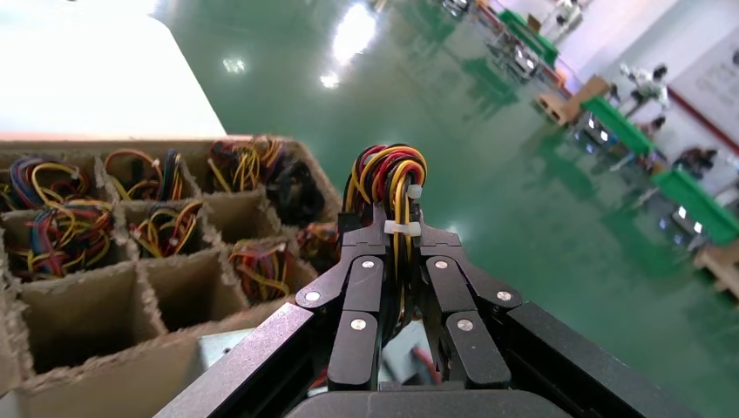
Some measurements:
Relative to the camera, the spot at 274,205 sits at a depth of 526 mm.
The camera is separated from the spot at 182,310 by 476 mm.
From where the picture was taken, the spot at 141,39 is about 1064 mm away.
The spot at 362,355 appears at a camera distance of 80 mm.
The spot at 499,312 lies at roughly 97 mm from the camera.
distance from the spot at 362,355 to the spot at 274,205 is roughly 468 mm
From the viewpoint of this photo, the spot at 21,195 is 358 mm away.
